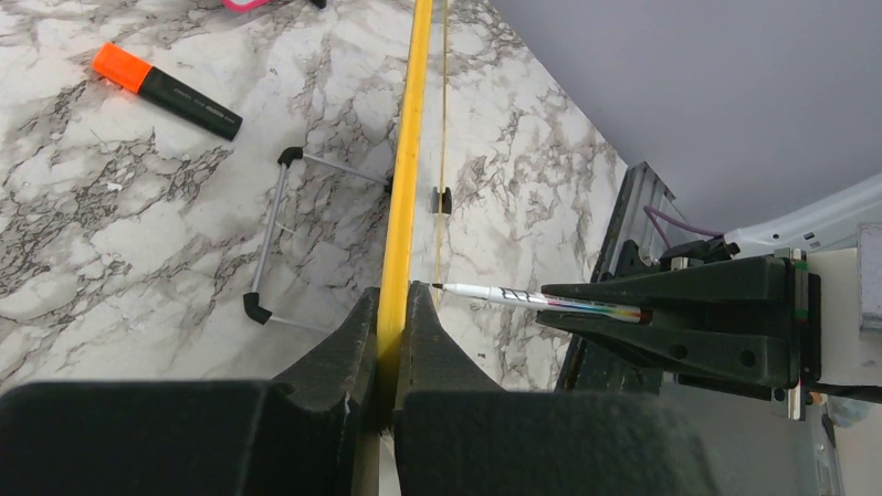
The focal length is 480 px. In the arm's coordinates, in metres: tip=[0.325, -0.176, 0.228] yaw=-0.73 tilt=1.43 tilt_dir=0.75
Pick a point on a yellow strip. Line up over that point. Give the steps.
Yellow strip: pixel (391, 308)
Spot straight below the gripper: (223, 411)
Gap right in the picture ≈ -0.016 m (measured in the arm's xy plane; from this camera angle, the point appears right of the landing spot)
Gap up in the picture ≈ -0.017 m (measured in the arm's xy plane; from this camera angle, the point appears above the landing spot)
Picture right, in the arm's axes = (cos(yaw), sin(yaw)) = (cos(-0.73), sin(-0.73)) = (0.745, -0.667)
Picture up, in the arm's axes = (-sin(yaw), cos(yaw)) = (0.667, 0.745)
Move = gap right × picture right + gap up × picture up = -0.016 × (0.745, -0.667) + (-0.017) × (0.667, 0.745) = (-0.023, -0.002) m
Target = tip + move = (0.325, -0.176) + (-0.023, -0.002) = (0.302, -0.178) m
Length of the move = √((-0.023)² + (-0.002)²) = 0.023 m
Already lined up (within 0.02 m)? 0.023 ≥ 0.02, so no
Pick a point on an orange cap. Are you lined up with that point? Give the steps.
Orange cap: pixel (122, 67)
Spot straight below the gripper: (223, 411)
Gap right in the picture ≈ -0.120 m
Gap up in the picture ≈ 0.218 m
Picture right, in the arm's axes = (cos(yaw), sin(yaw)) = (cos(-0.73), sin(-0.73)) = (0.745, -0.667)
Picture up, in the arm's axes = (-sin(yaw), cos(yaw)) = (0.667, 0.745)
Move = gap right × picture right + gap up × picture up = -0.120 × (0.745, -0.667) + 0.218 × (0.667, 0.745) = (0.056, 0.242) m
Target = tip + move = (0.325, -0.176) + (0.056, 0.242) = (0.381, 0.066) m
Length of the move = √(0.056² + 0.242²) = 0.248 m
Lined up (within 0.02 m)? 0.248 ≥ 0.02, so no
